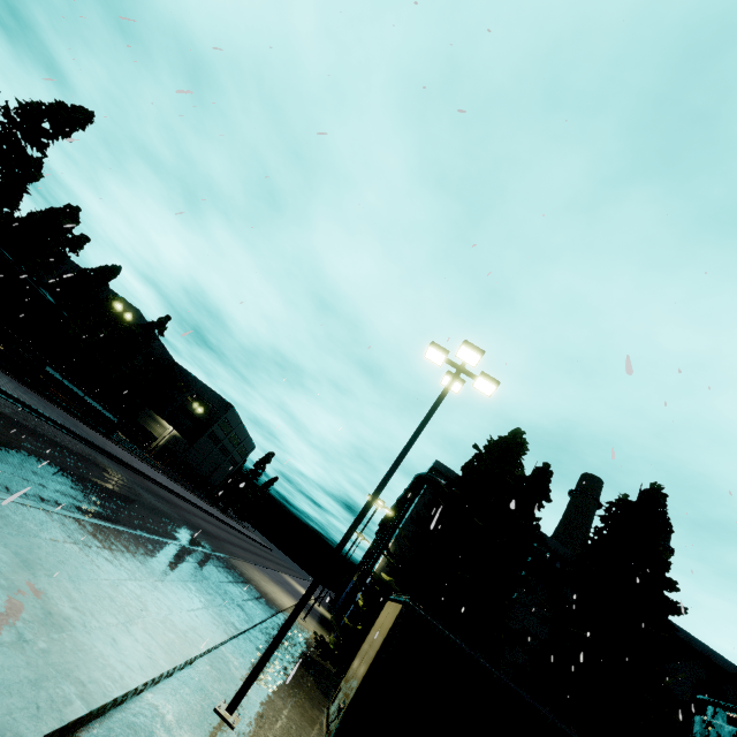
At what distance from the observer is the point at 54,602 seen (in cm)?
592

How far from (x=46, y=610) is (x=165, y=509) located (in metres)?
22.2

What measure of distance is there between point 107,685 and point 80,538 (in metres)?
5.14

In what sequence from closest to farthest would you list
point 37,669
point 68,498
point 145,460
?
1. point 37,669
2. point 68,498
3. point 145,460

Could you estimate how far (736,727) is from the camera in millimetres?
1866

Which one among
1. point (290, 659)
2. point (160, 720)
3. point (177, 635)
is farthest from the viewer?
point (290, 659)

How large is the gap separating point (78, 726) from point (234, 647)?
296 inches

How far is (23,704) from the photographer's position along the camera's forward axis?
155 inches

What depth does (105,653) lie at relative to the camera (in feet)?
18.8

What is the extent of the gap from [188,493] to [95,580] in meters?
47.4

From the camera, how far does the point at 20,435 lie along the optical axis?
14359 mm

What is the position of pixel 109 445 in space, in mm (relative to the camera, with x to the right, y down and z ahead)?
(-22044, 6530, 31422)

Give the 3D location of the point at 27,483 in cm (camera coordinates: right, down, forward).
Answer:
(-976, 327, 1053)

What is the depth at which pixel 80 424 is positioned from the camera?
1131 inches

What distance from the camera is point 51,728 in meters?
3.92

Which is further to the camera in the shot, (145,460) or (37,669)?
(145,460)

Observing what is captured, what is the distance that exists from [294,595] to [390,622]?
108ft

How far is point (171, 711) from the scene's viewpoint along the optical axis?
6.04m

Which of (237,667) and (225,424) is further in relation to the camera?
(225,424)

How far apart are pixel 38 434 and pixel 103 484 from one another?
140 inches

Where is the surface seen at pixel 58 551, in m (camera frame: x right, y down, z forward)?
(-6.37, 3.75, 7.57)

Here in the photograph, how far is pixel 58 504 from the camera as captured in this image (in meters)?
10.8

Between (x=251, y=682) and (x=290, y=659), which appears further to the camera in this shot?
(x=290, y=659)
